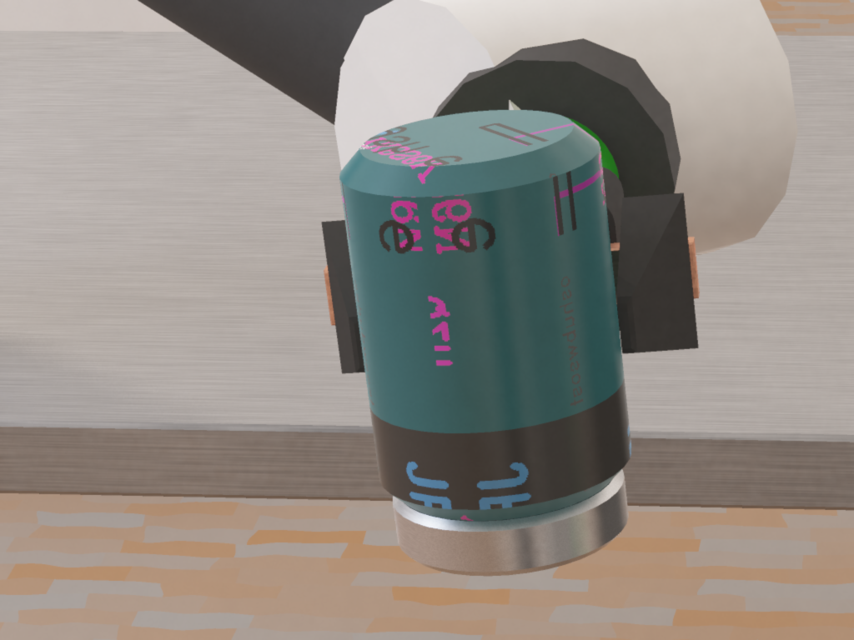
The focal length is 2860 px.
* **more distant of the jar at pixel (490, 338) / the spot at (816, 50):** The spot at (816, 50)
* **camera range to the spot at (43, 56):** 1627 millimetres
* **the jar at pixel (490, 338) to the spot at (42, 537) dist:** 2057 millimetres
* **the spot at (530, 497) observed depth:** 712 millimetres
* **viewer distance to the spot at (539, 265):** 697 millimetres
